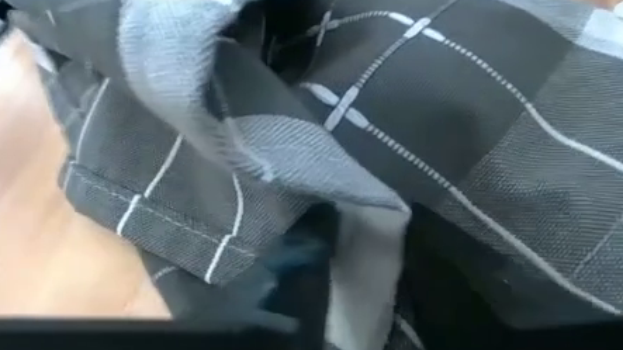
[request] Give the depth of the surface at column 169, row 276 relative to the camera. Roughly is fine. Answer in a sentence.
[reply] Its depth is about 13 cm.
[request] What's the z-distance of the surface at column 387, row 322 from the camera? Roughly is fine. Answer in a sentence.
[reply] The depth is 10 cm.
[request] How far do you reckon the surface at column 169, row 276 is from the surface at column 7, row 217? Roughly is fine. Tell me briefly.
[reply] Close to 9 cm.
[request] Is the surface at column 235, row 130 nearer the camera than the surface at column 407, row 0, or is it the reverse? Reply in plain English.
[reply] The surface at column 235, row 130, by the look of it.
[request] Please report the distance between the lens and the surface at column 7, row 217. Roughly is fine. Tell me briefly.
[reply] About 18 cm.
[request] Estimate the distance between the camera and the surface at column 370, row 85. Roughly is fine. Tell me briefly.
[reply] Close to 11 cm.
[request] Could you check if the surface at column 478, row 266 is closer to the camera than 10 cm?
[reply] Yes.
